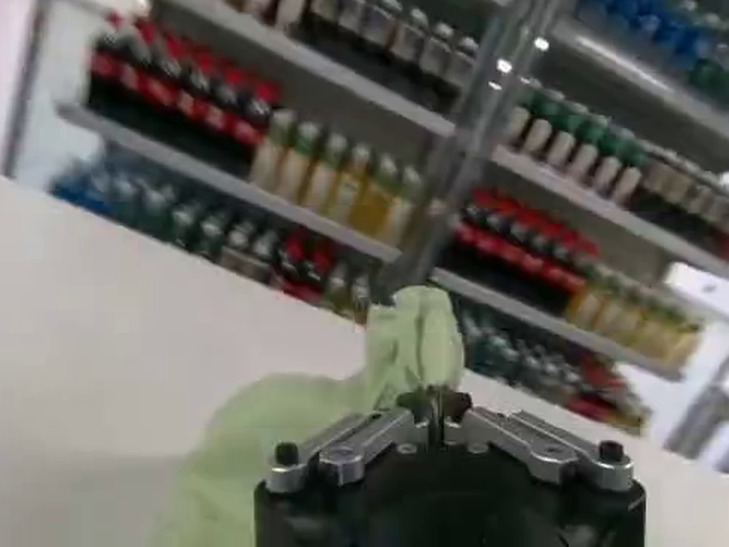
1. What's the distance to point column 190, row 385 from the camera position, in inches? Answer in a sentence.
The depth of point column 190, row 385 is 16 inches.
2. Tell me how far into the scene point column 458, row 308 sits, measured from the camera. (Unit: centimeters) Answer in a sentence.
From the lens, point column 458, row 308 is about 154 centimeters away.
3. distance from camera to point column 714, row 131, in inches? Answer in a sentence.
Seen from the camera, point column 714, row 131 lies at a depth of 52 inches.
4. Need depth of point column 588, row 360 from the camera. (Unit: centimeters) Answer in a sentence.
Relative to the camera, point column 588, row 360 sits at a depth of 159 centimeters.
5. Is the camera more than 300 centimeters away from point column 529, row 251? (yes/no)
no
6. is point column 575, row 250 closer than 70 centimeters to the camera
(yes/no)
no
